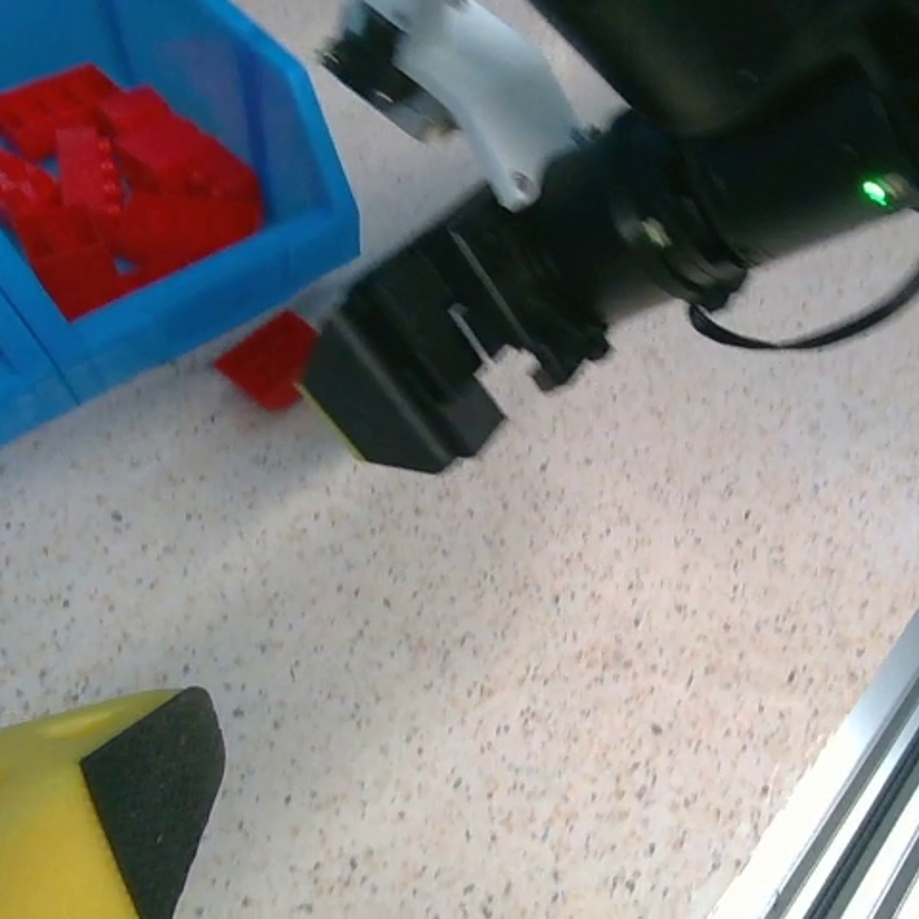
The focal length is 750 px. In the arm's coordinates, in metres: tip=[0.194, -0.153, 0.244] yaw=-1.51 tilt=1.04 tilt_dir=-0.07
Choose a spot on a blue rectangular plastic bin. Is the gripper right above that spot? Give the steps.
Blue rectangular plastic bin: pixel (224, 75)
Going straight down, the gripper lands at: (446, 854)
Error right in the image ~ -0.143 m
Error up in the image ~ 0.320 m
Image right, in the arm's axes = (cos(yaw), sin(yaw)) = (cos(-1.51), sin(-1.51)) = (0.061, -0.998)
Image up, in the arm's axes = (-sin(yaw), cos(yaw)) = (0.998, 0.061)
Move = error right * image right + error up * image up = -0.143 * (0.061, -0.998) + 0.320 * (0.998, 0.061) = (0.311, 0.162) m
New position = tip + move = (0.194, -0.153) + (0.311, 0.162) = (0.505, 0.009) m
Length of the move = sqrt(0.311**2 + 0.162**2) = 0.351 m
Lined up (within 0.02 m)? 0.351 >= 0.02, so no
